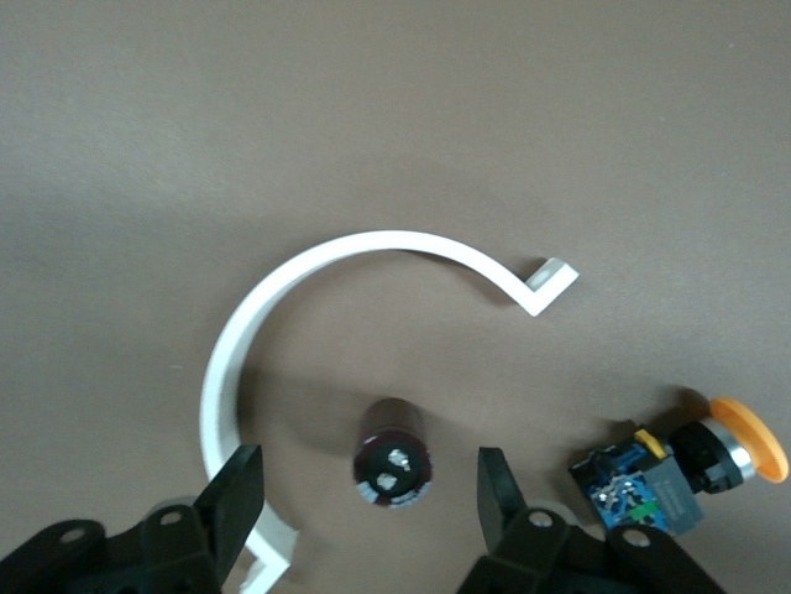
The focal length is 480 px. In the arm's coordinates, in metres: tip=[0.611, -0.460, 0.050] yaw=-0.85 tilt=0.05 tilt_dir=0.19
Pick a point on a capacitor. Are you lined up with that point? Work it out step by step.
Capacitor: at (393, 452)
Where the gripper would land: (370, 476)
Error right in the image ≈ 0.008 m
Error up in the image ≈ 0.009 m
Image right, in the arm's axes = (cos(yaw), sin(yaw)) = (cos(-0.85), sin(-0.85)) = (0.660, -0.751)
Image up, in the arm's axes = (-sin(yaw), cos(yaw)) = (0.751, 0.660)
Move = error right × image right + error up × image up = 0.008 × (0.660, -0.751) + 0.009 × (0.751, 0.660) = (0.012, 0.000) m
Target = tip + move = (0.611, -0.460) + (0.012, 0.000) = (0.623, -0.460) m
Length of the move = √(0.012² + 0.000²) = 0.012 m
Lined up (within 0.02 m)? 0.012 < 0.02, so yes
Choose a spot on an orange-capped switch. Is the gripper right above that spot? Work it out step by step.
Orange-capped switch: at (675, 464)
Where the gripper would land: (370, 476)
Error right in the image ≈ 0.122 m
Error up in the image ≈ -0.006 m (measured parallel to the ground, though from here the point appears above the landing spot)
Image right, in the arm's axes = (cos(yaw), sin(yaw)) = (cos(-0.85), sin(-0.85)) = (0.660, -0.751)
Image up, in the arm's axes = (-sin(yaw), cos(yaw)) = (0.751, 0.660)
Move = error right × image right + error up × image up = 0.122 × (0.660, -0.751) + (-0.006) × (0.751, 0.660) = (0.076, -0.096) m
Target = tip + move = (0.611, -0.460) + (0.076, -0.096) = (0.687, -0.556) m
Length of the move = √(0.076² + (-0.096)²) = 0.122 m
Lined up (within 0.02 m)? 0.122 ≥ 0.02, so no
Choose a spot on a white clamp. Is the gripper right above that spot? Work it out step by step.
White clamp: at (257, 307)
Where the gripper would land: (370, 476)
Error right in the image ≈ -0.044 m
Error up in the image ≈ 0.060 m
Image right, in the arm's axes = (cos(yaw), sin(yaw)) = (cos(-0.85), sin(-0.85)) = (0.660, -0.751)
Image up, in the arm's axes = (-sin(yaw), cos(yaw)) = (0.751, 0.660)
Move = error right × image right + error up × image up = -0.044 × (0.660, -0.751) + 0.060 × (0.751, 0.660) = (0.016, 0.073) m
Target = tip + move = (0.611, -0.460) + (0.016, 0.073) = (0.627, -0.387) m
Length of the move = √(0.016² + 0.073²) = 0.075 m
Lined up (within 0.02 m)? 0.075 ≥ 0.02, so no
